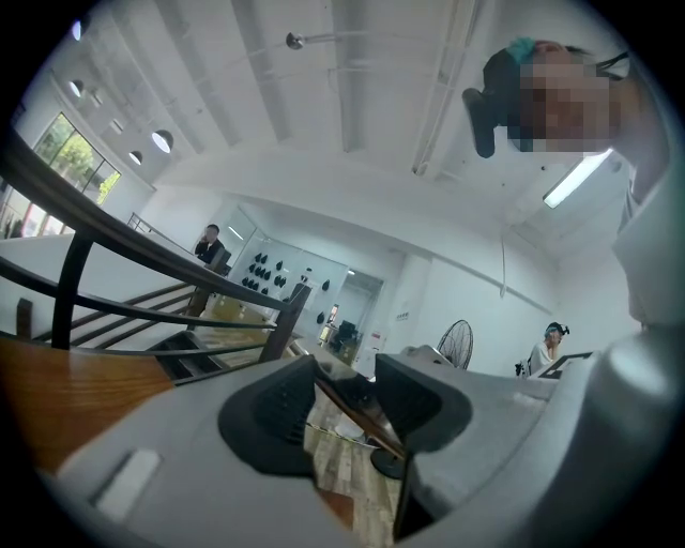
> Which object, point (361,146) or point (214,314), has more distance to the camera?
The farther one is point (214,314).
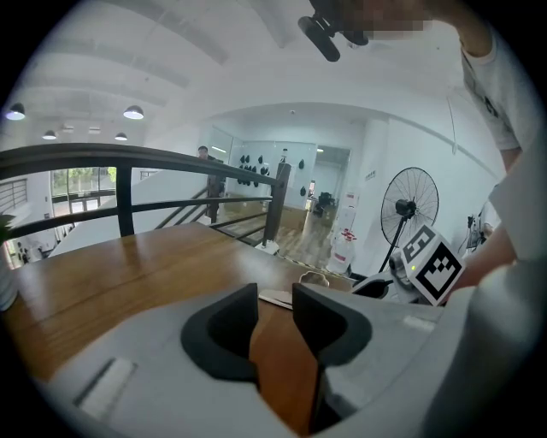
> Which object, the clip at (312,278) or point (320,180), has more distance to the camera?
The farther one is point (320,180).
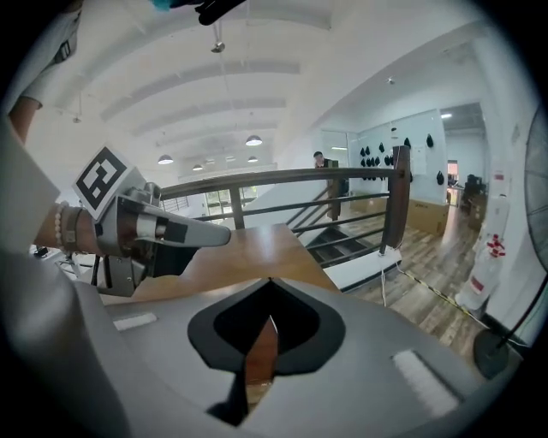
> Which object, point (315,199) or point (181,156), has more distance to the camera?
The farther one is point (181,156).
